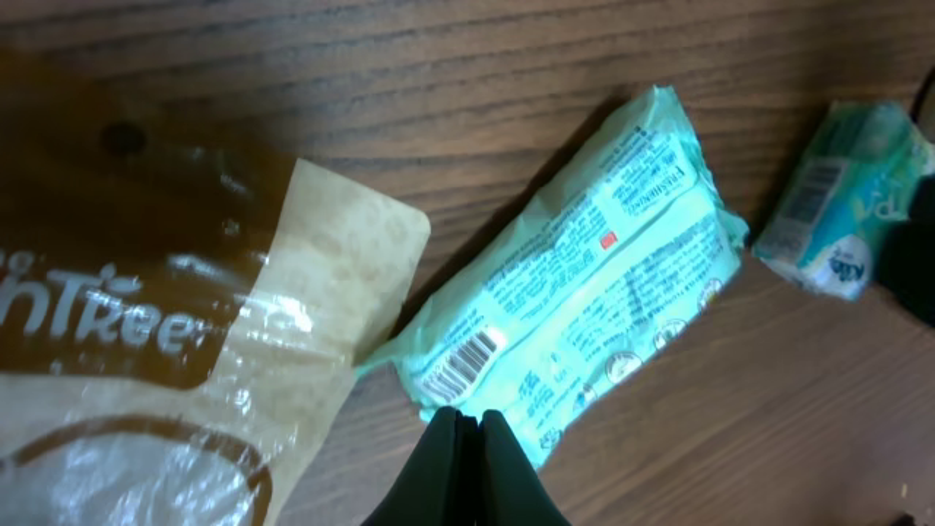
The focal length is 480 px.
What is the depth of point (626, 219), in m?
0.142
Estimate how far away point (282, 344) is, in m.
0.132
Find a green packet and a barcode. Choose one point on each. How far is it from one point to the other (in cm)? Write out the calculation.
Green packet: at (605, 268), depth: about 14.7 cm
Barcode: at (453, 377), depth: about 14.1 cm
Difference in the image plane: about 5.7 cm
Depth difference = 14.7 - 14.1 = 0.6 cm
Straight-line distance = sqrt(difference in the image plane^2 + depth difference^2) = sqrt(5.7^2 + 0.6^2) = 5.7 cm
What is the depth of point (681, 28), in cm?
16.3
